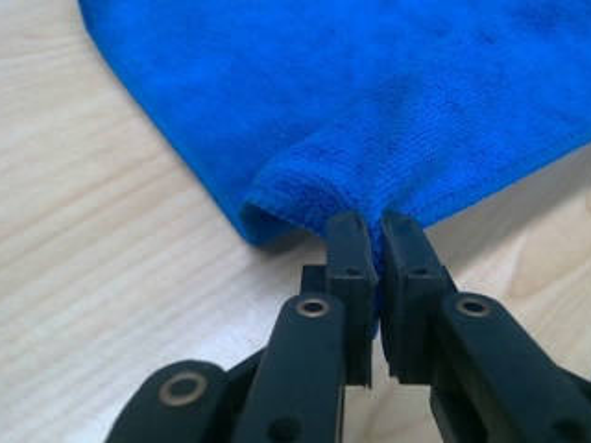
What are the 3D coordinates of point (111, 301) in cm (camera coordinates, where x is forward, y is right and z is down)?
(14.3, -6.3, 2.8)

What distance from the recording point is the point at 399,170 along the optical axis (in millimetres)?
127

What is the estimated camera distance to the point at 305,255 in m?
0.15

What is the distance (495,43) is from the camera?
17.0cm

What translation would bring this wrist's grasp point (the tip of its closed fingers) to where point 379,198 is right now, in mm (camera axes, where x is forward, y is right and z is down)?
(9, 7, -15)

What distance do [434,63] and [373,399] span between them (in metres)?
0.13

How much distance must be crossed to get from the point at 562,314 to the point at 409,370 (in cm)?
9.4

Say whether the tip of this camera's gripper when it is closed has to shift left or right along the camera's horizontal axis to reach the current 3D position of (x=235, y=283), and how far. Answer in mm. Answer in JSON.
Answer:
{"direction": "left", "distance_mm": 40}

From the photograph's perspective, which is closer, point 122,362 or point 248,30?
point 122,362

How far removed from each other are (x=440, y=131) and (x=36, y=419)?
0.16 m

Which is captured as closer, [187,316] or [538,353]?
[538,353]

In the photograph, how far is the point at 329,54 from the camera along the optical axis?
0.19 meters

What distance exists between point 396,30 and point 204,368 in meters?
0.19

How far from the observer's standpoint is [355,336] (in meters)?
0.08

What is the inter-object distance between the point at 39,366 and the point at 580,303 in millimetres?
186

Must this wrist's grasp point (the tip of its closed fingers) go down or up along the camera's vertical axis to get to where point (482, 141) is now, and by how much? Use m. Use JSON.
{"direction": "up", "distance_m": 0.038}

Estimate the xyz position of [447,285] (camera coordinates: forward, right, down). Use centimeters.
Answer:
(7.6, 3.0, 1.2)

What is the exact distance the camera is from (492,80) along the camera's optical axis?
0.16 metres

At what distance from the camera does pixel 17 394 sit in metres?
0.13

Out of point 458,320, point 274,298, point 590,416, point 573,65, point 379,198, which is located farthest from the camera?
point 573,65

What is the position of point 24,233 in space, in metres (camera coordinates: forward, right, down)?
(0.155, -0.099, 0.004)

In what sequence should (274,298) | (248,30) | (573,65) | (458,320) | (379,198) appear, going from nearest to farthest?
(458,320), (379,198), (274,298), (573,65), (248,30)

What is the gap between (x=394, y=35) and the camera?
0.20 meters

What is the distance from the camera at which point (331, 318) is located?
2.70 inches

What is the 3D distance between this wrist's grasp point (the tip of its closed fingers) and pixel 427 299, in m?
0.04

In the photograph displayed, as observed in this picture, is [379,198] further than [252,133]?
No
